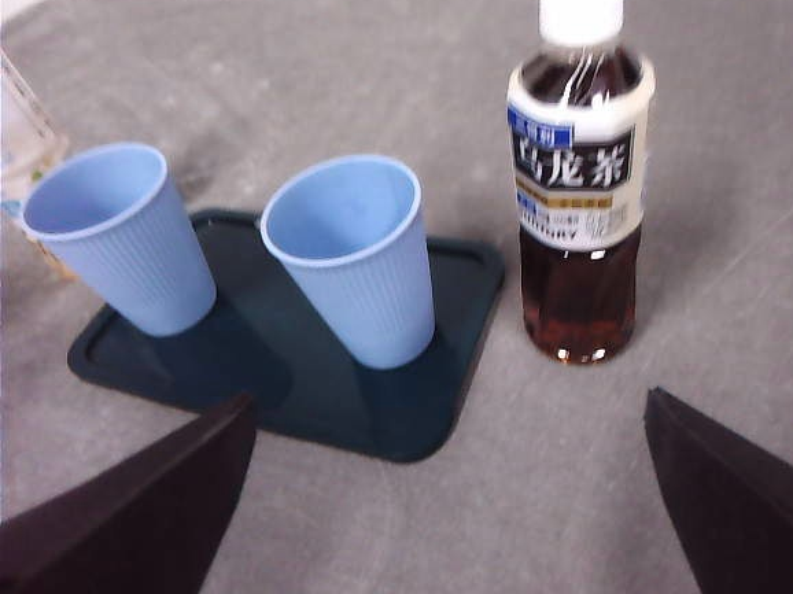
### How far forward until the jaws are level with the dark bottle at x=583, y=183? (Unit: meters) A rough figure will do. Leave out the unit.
0.15

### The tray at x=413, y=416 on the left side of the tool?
yes

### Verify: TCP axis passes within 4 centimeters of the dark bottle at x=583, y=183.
no

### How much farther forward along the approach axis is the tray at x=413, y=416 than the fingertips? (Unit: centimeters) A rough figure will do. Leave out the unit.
19

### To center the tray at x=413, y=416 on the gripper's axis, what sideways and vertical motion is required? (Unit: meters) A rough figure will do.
0.02 to the left / 0.13 down

